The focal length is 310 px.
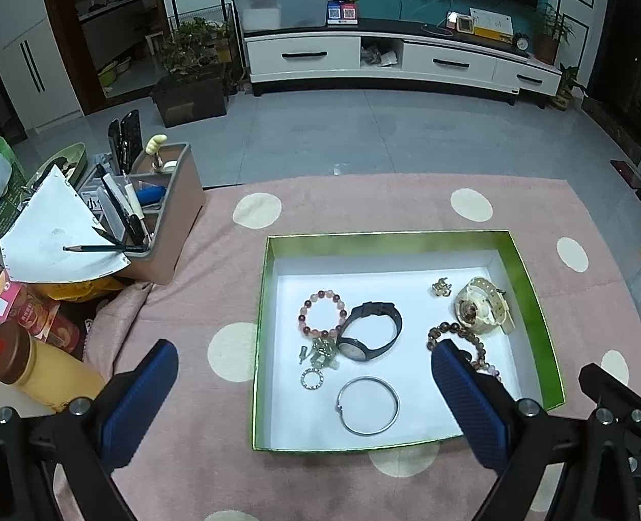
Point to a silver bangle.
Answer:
(368, 404)

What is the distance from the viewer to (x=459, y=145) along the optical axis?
4.263ft

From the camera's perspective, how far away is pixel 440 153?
4.129 feet

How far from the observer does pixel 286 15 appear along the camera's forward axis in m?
1.218

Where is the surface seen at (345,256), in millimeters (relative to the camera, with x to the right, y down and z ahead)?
(28, -4, 340)

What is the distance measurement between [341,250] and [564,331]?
0.318 m

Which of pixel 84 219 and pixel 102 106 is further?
pixel 102 106

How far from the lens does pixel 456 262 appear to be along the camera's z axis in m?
0.356

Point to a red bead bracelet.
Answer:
(323,312)

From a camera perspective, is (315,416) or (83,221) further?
(83,221)

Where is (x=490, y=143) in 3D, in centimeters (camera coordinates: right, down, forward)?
(85.6, -57.3, 132.3)

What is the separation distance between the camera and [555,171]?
1.224 m

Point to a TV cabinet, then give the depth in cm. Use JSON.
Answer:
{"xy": [406, 57], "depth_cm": 140.4}

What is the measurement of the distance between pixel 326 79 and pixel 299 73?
171 millimetres

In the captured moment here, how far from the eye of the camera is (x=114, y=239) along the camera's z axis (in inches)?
12.06

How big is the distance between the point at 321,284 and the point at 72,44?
2.591 metres

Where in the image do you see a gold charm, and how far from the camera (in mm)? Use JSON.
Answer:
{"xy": [441, 286], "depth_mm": 350}

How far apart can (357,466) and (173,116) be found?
172.2 cm

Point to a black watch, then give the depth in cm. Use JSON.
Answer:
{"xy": [370, 332], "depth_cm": 32.7}

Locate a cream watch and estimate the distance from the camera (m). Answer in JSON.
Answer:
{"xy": [482, 305], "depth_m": 0.322}

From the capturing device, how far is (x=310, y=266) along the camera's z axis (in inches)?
13.87

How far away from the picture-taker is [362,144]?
128.1cm

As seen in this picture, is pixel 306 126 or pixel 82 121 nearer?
pixel 306 126
